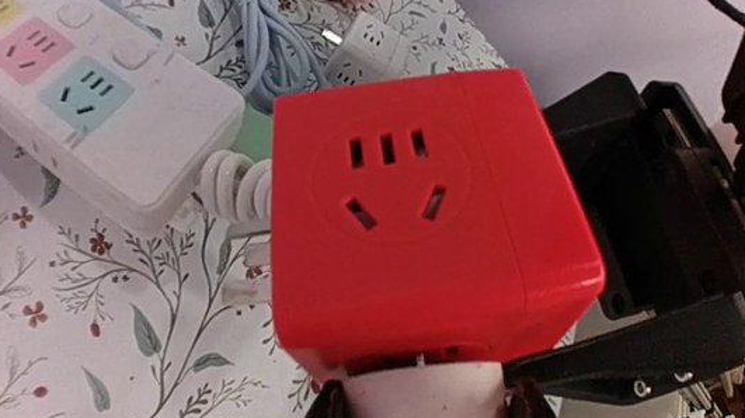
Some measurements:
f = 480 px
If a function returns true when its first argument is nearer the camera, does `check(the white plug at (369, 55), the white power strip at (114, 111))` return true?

no

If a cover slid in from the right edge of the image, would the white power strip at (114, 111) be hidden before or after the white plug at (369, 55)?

after

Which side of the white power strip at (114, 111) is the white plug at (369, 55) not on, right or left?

left

